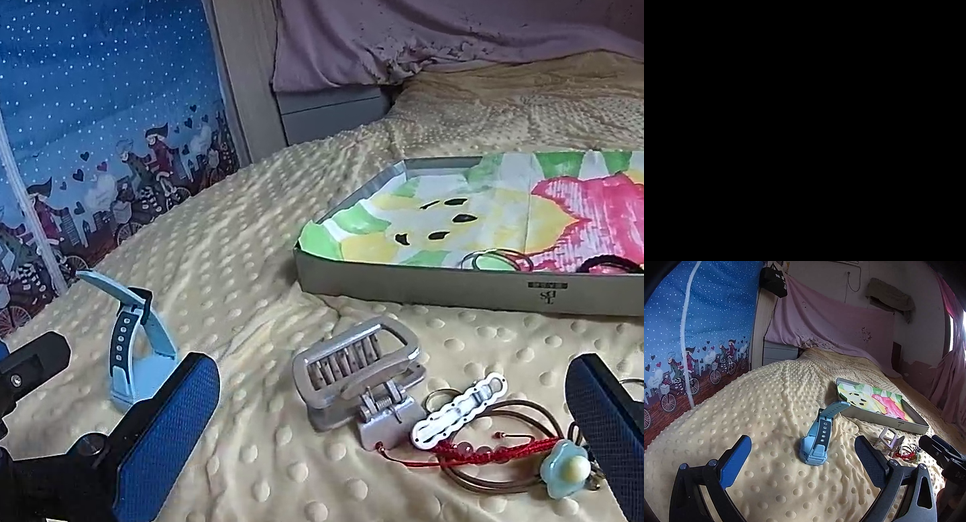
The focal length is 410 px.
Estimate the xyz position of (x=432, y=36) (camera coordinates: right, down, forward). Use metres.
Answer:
(0.348, -0.761, 1.208)

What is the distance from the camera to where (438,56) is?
46.26 inches

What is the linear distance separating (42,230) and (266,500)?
0.81 m

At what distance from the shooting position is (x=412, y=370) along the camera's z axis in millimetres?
195

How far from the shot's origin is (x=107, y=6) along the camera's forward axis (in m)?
0.78

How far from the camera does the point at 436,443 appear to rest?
16.1 cm

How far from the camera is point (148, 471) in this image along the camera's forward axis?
74 millimetres

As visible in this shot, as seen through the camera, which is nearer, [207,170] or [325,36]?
[207,170]

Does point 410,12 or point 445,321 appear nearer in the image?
point 445,321

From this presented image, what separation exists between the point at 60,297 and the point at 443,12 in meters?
1.40

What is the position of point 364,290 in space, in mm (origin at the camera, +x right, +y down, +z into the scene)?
(29, 20, 278)

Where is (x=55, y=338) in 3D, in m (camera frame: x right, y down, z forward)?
(-0.127, 0.037, 0.162)

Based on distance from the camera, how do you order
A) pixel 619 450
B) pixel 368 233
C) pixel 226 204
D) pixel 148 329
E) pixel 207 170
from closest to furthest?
pixel 619 450 < pixel 148 329 < pixel 368 233 < pixel 226 204 < pixel 207 170

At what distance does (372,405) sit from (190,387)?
98mm

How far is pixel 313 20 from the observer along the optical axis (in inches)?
53.12

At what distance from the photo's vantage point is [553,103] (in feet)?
2.35

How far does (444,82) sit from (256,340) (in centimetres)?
110.5

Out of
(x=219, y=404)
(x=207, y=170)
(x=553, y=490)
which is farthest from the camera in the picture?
(x=207, y=170)

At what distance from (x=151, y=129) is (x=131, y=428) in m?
1.03

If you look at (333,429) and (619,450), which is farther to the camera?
(333,429)

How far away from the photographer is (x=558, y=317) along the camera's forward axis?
21.9 cm

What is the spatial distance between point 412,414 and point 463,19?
1.41m

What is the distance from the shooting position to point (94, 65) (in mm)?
789
